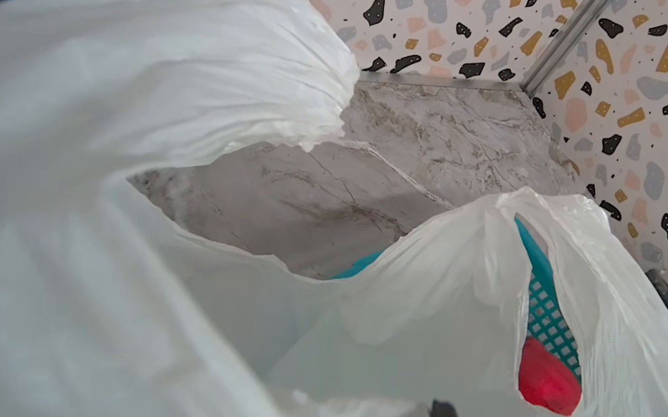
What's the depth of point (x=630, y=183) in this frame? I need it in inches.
26.8 inches

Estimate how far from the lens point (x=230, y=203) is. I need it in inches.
18.3 inches

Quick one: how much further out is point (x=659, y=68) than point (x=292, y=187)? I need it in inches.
4.5 inches

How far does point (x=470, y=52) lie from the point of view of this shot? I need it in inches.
28.3 inches

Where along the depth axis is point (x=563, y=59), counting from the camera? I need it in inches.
30.1 inches

